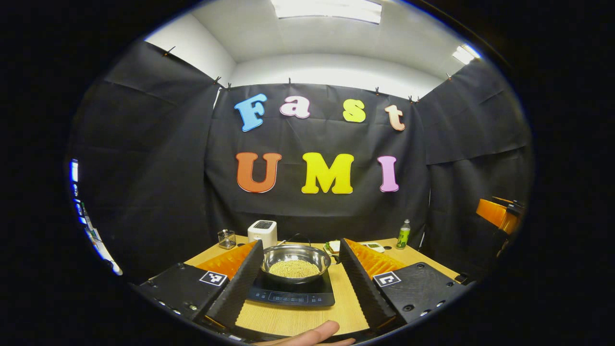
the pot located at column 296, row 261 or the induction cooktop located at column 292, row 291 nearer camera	The induction cooktop.
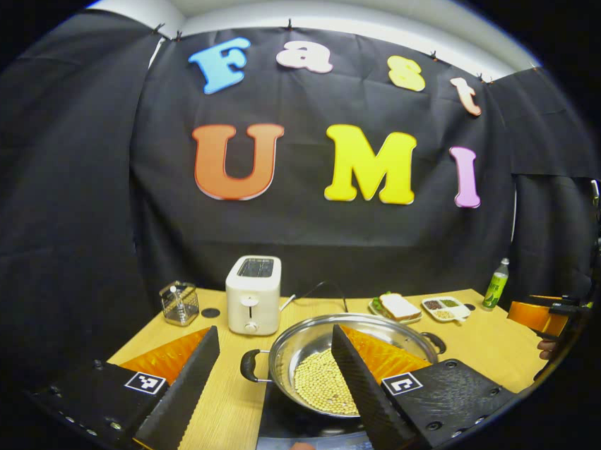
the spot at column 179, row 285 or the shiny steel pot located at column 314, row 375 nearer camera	The shiny steel pot located at column 314, row 375.
